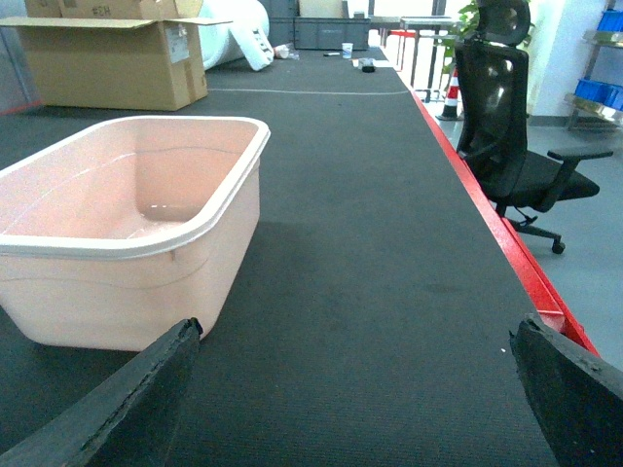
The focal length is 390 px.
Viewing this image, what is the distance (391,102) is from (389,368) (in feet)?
3.75

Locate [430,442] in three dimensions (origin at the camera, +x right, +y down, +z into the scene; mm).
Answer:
(90, 158, 305)

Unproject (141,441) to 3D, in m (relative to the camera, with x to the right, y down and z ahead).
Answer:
(-0.035, 0.040, 0.078)

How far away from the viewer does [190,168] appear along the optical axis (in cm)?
55.8

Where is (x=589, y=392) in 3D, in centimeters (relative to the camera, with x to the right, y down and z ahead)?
(5.2, 2.8, 7.3)

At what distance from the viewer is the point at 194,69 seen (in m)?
1.29

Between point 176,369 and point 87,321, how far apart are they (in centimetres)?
29.9

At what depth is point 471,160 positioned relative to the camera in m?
1.68

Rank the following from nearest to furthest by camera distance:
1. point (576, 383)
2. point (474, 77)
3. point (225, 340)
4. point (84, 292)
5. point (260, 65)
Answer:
point (576, 383) < point (84, 292) < point (225, 340) < point (474, 77) < point (260, 65)

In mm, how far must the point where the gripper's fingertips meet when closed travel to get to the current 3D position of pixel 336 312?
328

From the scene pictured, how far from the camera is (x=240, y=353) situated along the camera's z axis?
14.80 inches

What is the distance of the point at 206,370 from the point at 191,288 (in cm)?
8.6

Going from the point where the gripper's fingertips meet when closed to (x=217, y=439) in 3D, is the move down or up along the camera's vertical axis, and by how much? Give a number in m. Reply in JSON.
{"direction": "down", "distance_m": 0.134}

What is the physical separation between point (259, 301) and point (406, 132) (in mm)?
749

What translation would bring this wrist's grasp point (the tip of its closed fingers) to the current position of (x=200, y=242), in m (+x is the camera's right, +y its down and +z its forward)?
(-0.100, -0.023, 0.204)

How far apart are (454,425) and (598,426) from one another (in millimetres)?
276

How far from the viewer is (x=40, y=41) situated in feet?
3.74

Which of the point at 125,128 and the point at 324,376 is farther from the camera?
the point at 125,128

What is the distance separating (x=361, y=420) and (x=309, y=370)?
6.7cm

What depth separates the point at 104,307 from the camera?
1.052 feet

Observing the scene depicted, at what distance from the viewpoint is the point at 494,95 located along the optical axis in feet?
4.95

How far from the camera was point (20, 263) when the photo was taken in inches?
11.40

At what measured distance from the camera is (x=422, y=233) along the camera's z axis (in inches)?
22.70

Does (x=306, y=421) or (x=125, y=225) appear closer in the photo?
(x=306, y=421)

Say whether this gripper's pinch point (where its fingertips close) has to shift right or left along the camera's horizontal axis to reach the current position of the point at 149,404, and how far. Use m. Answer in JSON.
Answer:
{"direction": "left", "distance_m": 0.043}

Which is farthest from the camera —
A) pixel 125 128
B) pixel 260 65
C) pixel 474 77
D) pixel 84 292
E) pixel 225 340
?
pixel 260 65

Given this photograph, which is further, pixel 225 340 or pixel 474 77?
pixel 474 77
